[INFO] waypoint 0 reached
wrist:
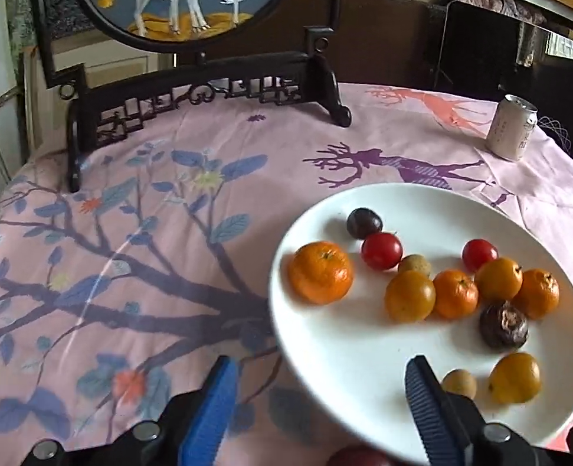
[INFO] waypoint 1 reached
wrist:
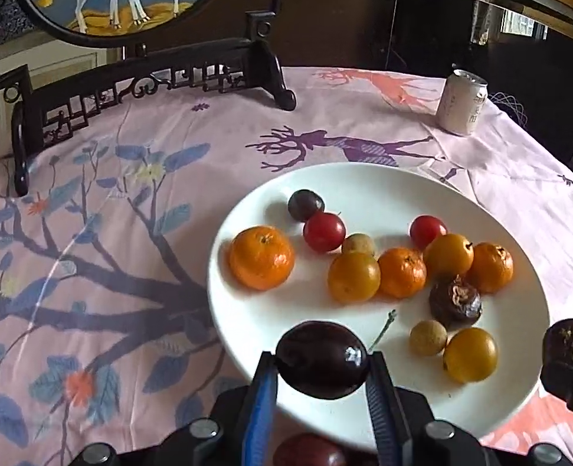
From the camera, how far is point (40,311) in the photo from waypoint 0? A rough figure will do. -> Approx. 26 cm
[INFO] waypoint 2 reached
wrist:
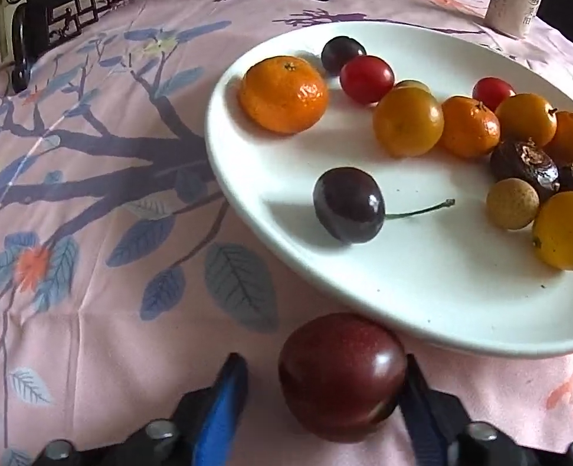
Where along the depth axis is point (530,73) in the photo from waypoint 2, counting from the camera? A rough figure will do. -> Approx. 21 cm
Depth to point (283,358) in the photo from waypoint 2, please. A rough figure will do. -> Approx. 10 cm
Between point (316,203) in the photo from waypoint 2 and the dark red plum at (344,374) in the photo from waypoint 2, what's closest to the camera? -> The dark red plum at (344,374) in the photo from waypoint 2
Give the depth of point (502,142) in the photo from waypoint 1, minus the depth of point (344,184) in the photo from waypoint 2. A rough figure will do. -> 35 cm
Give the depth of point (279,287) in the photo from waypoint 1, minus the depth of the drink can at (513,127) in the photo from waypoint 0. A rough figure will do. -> -17 cm
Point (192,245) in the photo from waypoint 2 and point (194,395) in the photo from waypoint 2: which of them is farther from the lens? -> Point (192,245) in the photo from waypoint 2
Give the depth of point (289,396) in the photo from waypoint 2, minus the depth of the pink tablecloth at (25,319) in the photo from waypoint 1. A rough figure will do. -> -13 cm
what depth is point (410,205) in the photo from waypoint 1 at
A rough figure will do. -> Approx. 32 cm
